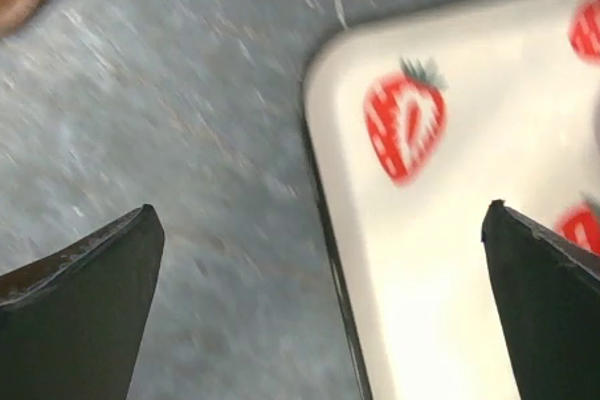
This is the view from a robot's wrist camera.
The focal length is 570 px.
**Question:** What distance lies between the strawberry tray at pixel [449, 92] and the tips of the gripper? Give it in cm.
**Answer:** 20.0 cm

